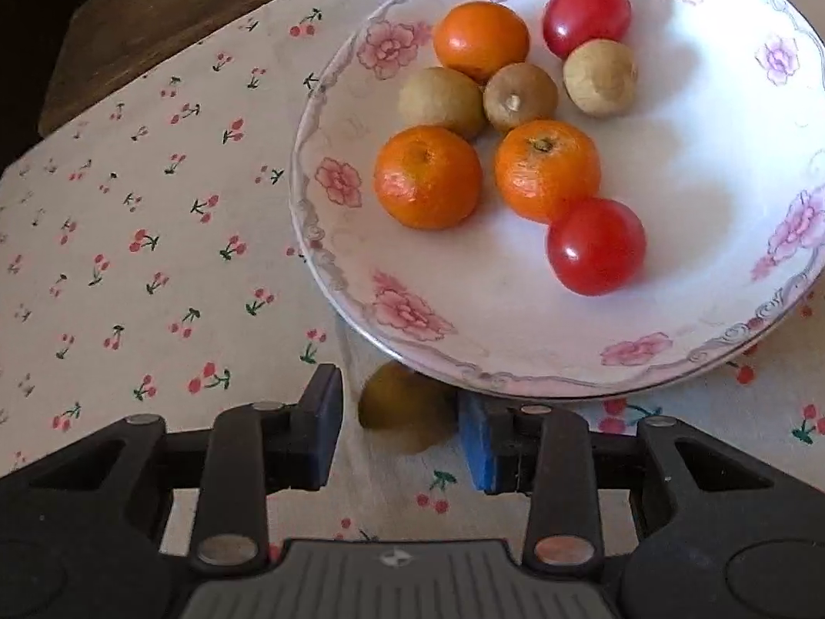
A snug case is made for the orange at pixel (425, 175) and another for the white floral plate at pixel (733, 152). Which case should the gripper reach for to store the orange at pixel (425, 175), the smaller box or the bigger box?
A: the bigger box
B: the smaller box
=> B
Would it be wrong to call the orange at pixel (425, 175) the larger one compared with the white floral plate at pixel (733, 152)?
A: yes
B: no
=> A
